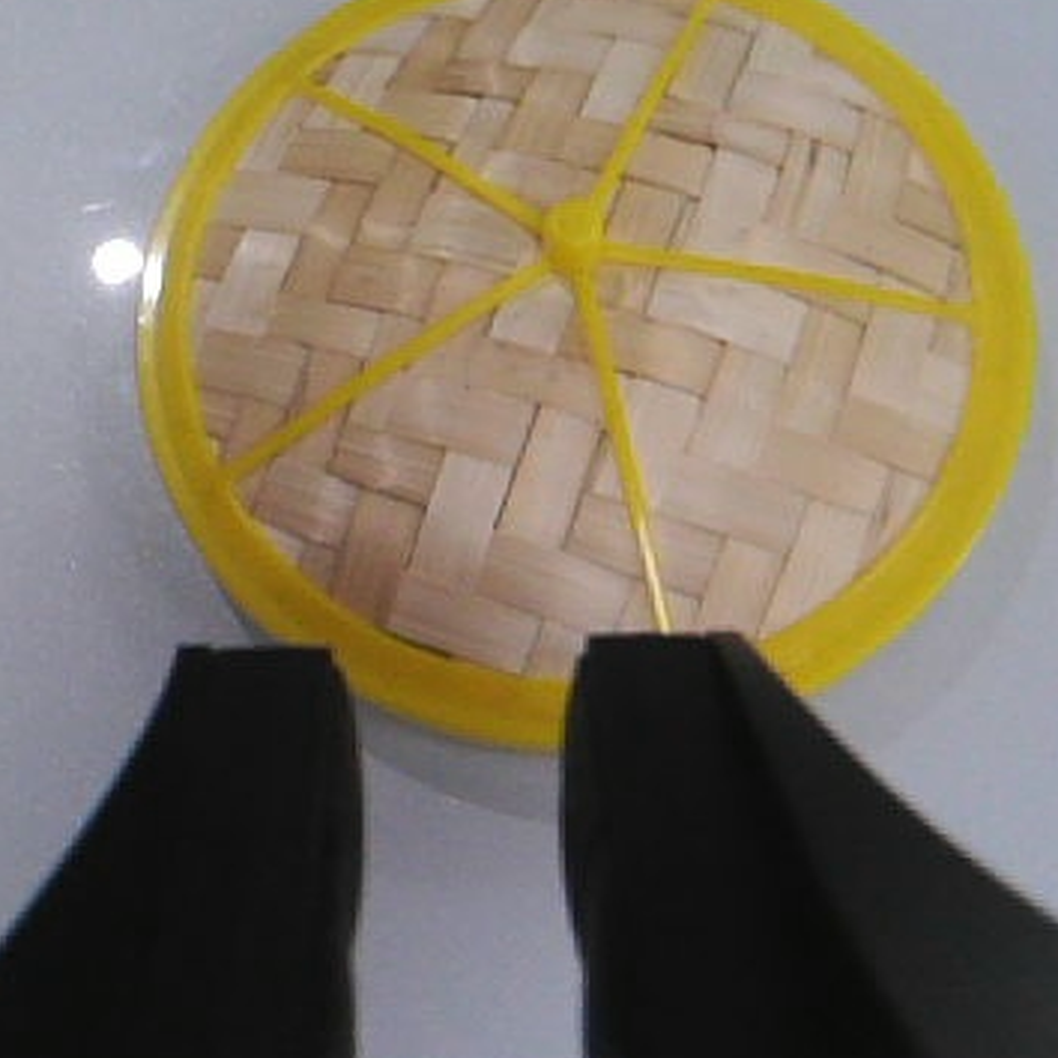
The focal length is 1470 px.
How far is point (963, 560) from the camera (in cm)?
35.2
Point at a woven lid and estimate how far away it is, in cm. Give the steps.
Position in the image: (587, 297)
Endpoints: (150, 427), (1015, 243)
Span in pixels = sqrt((1015 - 150)^2 + (427 - 243)^2) = 884 px
Real span: about 21.8 cm
Distance = focal length * real span / span in pixels = 1470 * 21.8 / 884 = 36.3 cm
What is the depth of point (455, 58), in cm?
39.0
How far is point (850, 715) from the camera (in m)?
0.338
